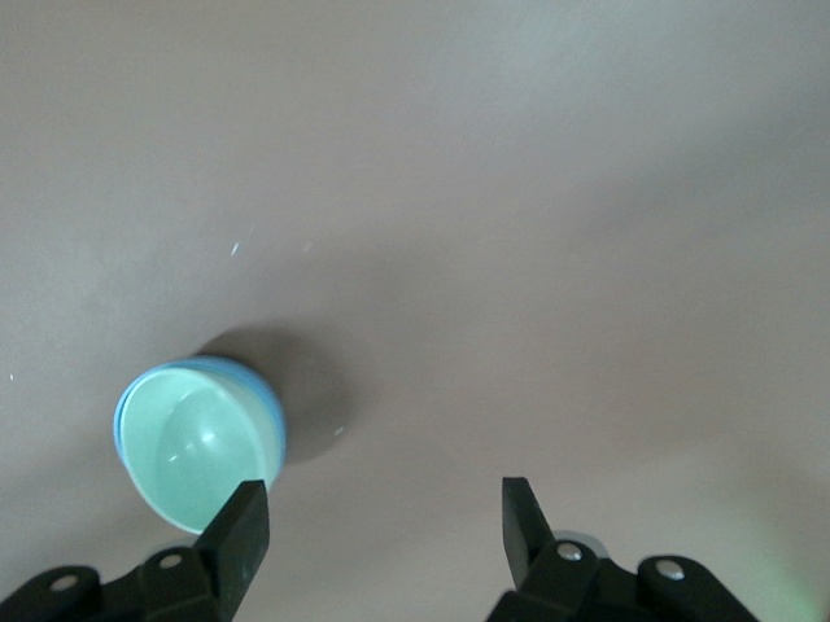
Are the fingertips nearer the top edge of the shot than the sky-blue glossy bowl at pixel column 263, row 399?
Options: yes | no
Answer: no
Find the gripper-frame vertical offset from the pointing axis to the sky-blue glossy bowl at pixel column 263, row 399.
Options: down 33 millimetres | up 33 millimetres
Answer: down 33 millimetres
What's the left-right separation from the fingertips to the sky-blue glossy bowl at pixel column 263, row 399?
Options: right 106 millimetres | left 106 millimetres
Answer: left 106 millimetres
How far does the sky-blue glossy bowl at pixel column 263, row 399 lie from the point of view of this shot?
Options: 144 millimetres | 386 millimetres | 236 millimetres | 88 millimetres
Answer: 386 millimetres
